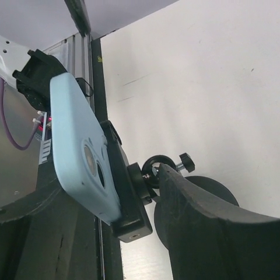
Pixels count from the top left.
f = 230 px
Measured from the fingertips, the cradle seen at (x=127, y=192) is 2 centimetres away.
